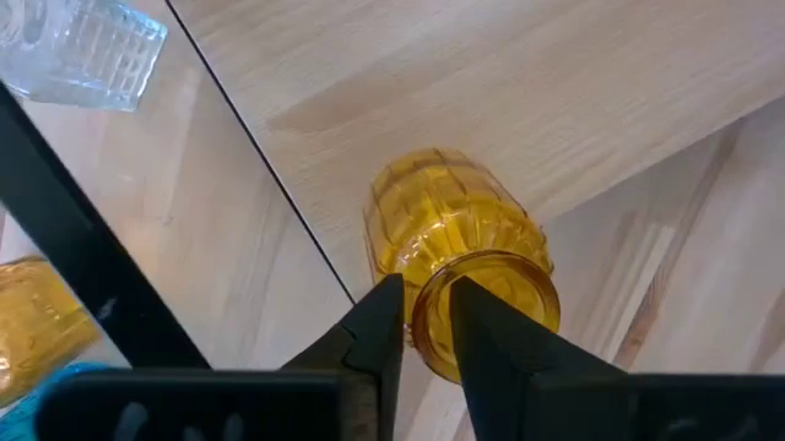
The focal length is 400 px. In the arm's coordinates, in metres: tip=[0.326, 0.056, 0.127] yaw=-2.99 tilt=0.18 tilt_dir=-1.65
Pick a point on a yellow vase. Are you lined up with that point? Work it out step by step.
Yellow vase: pixel (47, 328)
Where the gripper would land: (431, 293)
Gap right in the picture ≈ -0.176 m
Gap up in the picture ≈ -0.045 m
Picture right, in the arm's axes = (cos(yaw), sin(yaw)) = (cos(-2.99), sin(-2.99)) = (-0.989, -0.151)
Picture up, in the arm's axes = (-sin(yaw), cos(yaw)) = (0.151, -0.989)
Move = gap right × picture right + gap up × picture up = -0.176 × (-0.989, -0.151) + (-0.045) × (0.151, -0.989) = (0.167, 0.071) m
Target = tip + move = (0.326, 0.056) + (0.167, 0.071) = (0.493, 0.127) m
Length of the move = √(0.167² + 0.071²) = 0.181 m
Lined up (within 0.02 m)? 0.181 ≥ 0.02, so no
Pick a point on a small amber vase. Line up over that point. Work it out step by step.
Small amber vase: pixel (450, 230)
Where the gripper would land: (431, 293)
Gap right in the picture ≈ 0.004 m
Gap up in the picture ≈ 0.018 m
Picture right, in the arm's axes = (cos(yaw), sin(yaw)) = (cos(-2.99), sin(-2.99)) = (-0.989, -0.151)
Picture up, in the arm's axes = (-sin(yaw), cos(yaw)) = (0.151, -0.989)
Move = gap right × picture right + gap up × picture up = 0.004 × (-0.989, -0.151) + 0.018 × (0.151, -0.989) = (-0.001, -0.018) m
Target = tip + move = (0.326, 0.056) + (-0.001, -0.018) = (0.325, 0.038) m
Length of the move = √((-0.001)² + (-0.018)²) = 0.018 m
Already lined up (within 0.02 m)? 0.018 < 0.02, so yes
